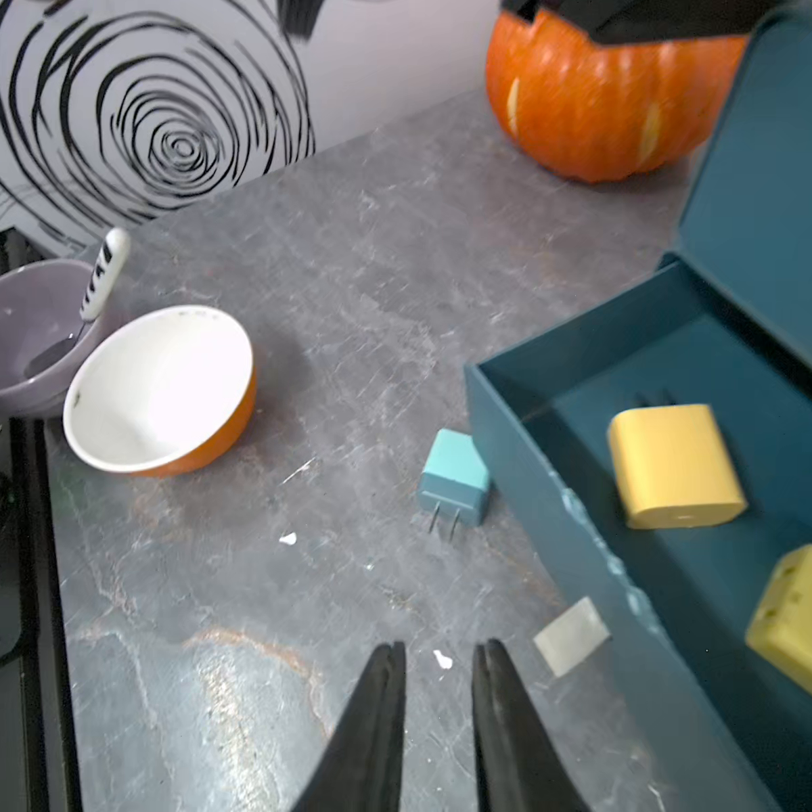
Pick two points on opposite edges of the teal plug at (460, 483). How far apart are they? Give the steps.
Actual size: about 4.1 cm
Edges: (421, 475), (488, 490)
Size in the image = sqrt((488 - 421)^2 + (490 - 475)^2) = 69 px
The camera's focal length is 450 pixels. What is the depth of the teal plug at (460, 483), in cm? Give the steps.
Distance = focal length * actual size / size in the image = 450 * 4.1 / 69 = 26.7 cm
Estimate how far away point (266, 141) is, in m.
0.534
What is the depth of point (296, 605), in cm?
26.9
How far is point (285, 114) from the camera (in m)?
0.527
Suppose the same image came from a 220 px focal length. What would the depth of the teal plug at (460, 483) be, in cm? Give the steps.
Distance = focal length * actual size / size in the image = 220 * 4.1 / 69 = 13.1 cm
